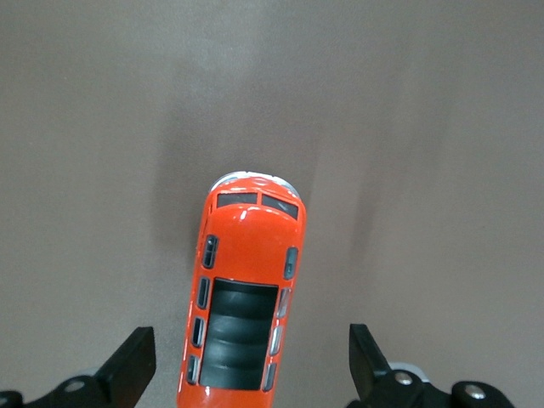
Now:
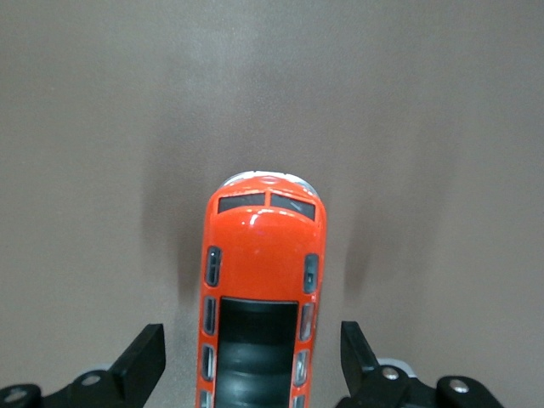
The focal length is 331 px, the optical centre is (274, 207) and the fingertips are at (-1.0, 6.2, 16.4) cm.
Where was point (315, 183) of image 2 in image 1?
[297, 185]
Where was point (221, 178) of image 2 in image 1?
[216, 174]
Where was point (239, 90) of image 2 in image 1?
[238, 98]
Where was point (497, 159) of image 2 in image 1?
[452, 178]
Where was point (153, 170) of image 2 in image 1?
[154, 161]
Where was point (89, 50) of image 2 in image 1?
[103, 47]
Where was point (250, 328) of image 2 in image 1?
[236, 304]
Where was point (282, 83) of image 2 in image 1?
[277, 96]
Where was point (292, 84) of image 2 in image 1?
[285, 98]
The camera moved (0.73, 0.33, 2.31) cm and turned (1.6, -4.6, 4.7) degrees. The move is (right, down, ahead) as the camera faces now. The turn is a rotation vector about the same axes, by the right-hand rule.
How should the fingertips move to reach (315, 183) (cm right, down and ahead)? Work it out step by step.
In image 1: (297, 185)
Lens distortion: small
Without the rotation = (297, 185) rotated by (-1.6, 4.6, -4.7) degrees = (322, 191)
Shift in y = 191 - 183 = 8 px, too small to triangulate
Depth by eye: about 16.5 cm
Right of the camera = (x - centre x) * depth / focal length = (315 - 274) * 16.5 / 331 = 2.0 cm
Down from the camera = (y - centre y) * depth / focal length = (183 - 207) * 16.5 / 331 = -1.2 cm
From the fingertips = (right, down, depth) - fingertips = (2.0, -1.2, 16.5) - (-1.0, 6.2, 16.4) = (3.0, -7.4, 0.1) cm
Would closing now pinch that exact spot? no
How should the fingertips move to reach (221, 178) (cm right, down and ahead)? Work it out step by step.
In image 1: (216, 174)
Lens distortion: small
Without the rotation = (216, 174) rotated by (-1.6, 4.6, -4.7) degrees = (241, 187)
Shift in x = 241 - 221 = 20 px
Pixels from centre = 241 - 274 = -33 px
Depth = (focal length * move right - pixels from centre * move ahead) / shift = (331 * 0.73 - (-33) * 2.31) / 20 = (241.63 - (-76.23)) / 20 = 317.86 / 20 = 15.9 cm
Right of the camera = (x - centre x) * depth / focal length = (221 - 274) * 15.9 / 331 = -2.5 cm
Down from the camera = (y - centre y) * depth / focal length = (178 - 207) * 15.9 / 331 = -1.4 cm
From the fingertips = (right, down, depth) - fingertips = (-2.5, -1.4, 15.9) - (-1.0, 6.2, 16.4) = (-1.5, -7.6, -0.5) cm
Would closing now pinch that exact spot? no
